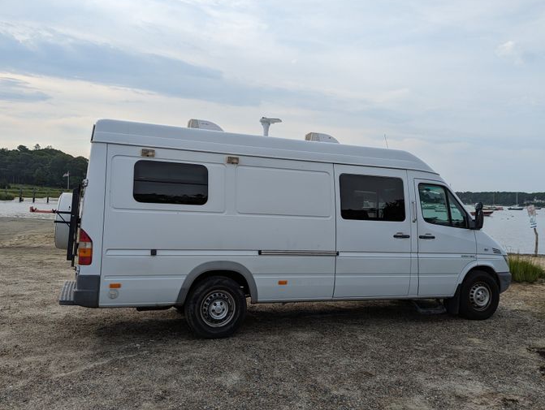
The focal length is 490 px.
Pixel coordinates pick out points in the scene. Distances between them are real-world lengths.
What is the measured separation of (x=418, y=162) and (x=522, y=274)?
6.12 m

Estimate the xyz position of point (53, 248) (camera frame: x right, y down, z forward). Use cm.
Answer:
(-688, 135, 1527)

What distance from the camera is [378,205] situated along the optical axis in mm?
7017

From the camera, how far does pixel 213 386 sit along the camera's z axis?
4665 mm

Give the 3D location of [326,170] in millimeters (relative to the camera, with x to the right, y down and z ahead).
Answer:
(729, -466, 6721)

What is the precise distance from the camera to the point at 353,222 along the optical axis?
6.82m

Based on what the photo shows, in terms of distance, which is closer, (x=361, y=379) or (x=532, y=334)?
(x=361, y=379)

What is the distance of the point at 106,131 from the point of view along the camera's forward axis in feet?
18.5

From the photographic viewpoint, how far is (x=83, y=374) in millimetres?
4883

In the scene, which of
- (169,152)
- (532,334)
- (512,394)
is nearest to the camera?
(512,394)

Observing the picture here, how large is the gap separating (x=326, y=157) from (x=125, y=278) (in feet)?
10.0

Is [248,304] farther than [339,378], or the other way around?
[248,304]

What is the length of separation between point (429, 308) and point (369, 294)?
137 cm

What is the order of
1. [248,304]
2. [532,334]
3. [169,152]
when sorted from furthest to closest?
[248,304] → [532,334] → [169,152]

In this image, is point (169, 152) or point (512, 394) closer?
point (512, 394)

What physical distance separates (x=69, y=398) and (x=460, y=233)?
19.1ft

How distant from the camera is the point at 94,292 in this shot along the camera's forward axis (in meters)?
5.47

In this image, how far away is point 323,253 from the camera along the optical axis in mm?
6583

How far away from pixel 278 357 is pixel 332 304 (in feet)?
10.8

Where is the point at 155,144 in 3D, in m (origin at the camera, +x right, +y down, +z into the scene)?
(-1.40, -0.73, 5.82)

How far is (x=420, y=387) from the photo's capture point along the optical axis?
485cm

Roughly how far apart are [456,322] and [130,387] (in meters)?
5.10

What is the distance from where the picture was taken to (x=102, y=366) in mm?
5132
